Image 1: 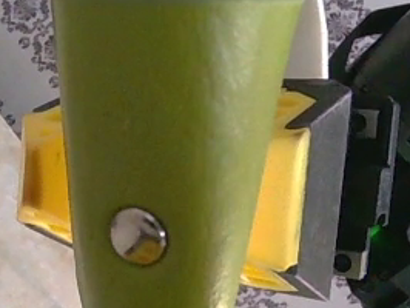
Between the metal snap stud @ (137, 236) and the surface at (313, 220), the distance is 0.104 m.
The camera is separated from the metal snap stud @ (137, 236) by 0.055 m.
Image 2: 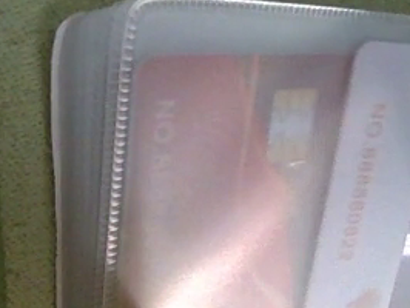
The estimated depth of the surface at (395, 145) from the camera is 0.104 m.
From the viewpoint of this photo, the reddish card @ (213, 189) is 0.087 m away.
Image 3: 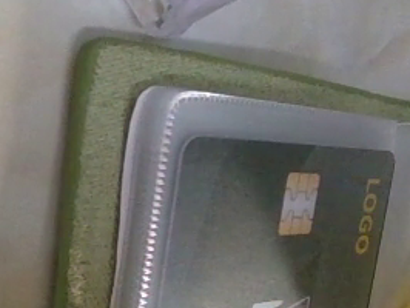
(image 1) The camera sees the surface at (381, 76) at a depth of 0.259 m.
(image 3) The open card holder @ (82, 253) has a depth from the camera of 0.082 m.
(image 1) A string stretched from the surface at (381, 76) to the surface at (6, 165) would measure 0.444 m.
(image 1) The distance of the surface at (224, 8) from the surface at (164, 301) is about 0.027 m.
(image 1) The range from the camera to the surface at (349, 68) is 0.275 m.
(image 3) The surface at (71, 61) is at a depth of 0.080 m.
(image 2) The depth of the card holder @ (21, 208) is 0.074 m.
